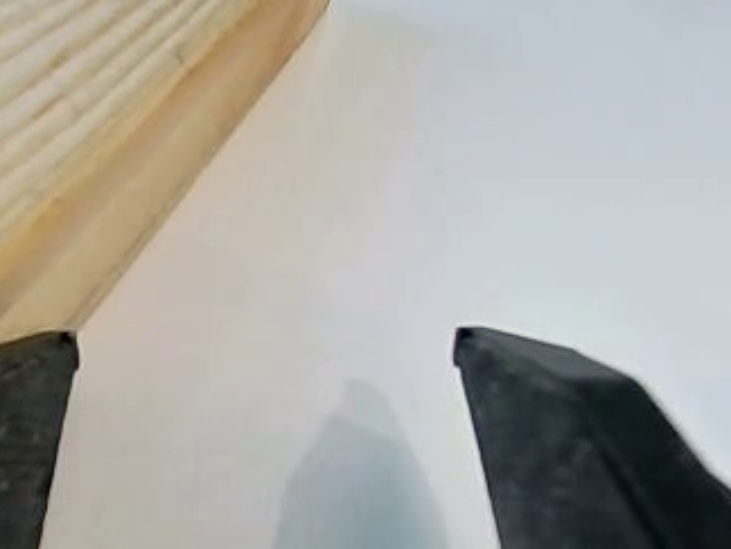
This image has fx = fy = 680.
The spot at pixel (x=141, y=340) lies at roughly twelve centimetres from the camera.
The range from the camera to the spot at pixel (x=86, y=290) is twelve centimetres.
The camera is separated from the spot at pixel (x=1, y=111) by ten centimetres.
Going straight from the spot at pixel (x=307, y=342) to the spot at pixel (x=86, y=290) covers four centimetres.
